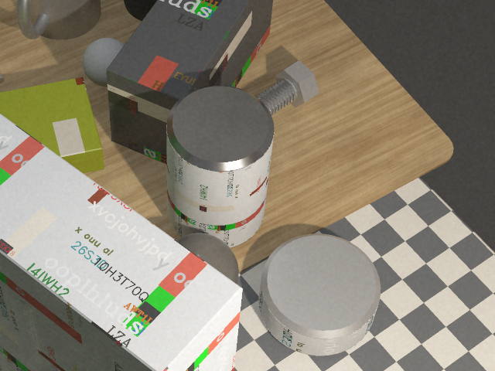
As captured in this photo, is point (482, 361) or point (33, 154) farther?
point (482, 361)

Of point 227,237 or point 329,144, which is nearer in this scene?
point 227,237

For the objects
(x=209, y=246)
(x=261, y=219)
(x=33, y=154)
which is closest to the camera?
(x=33, y=154)

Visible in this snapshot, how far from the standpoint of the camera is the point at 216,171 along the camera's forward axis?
0.74 meters

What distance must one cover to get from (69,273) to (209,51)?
1.237 feet

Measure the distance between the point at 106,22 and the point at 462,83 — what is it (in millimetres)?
1238

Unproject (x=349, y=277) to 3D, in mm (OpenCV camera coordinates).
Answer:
(72, 65, 788)

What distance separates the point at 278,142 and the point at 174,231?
0.12m

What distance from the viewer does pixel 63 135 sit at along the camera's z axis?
0.85 m

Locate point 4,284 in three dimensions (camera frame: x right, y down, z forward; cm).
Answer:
(-11.1, 4.5, 51.0)

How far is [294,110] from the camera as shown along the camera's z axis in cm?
91.2

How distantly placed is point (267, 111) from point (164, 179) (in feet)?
0.43

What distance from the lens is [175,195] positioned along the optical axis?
31.31 inches

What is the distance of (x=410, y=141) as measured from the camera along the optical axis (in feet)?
2.96

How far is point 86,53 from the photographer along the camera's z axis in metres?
0.89

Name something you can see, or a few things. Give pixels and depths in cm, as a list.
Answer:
- box [179, 63]: 81.8 cm

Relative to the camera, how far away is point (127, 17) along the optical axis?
0.96 meters

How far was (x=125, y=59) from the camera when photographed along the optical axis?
817mm
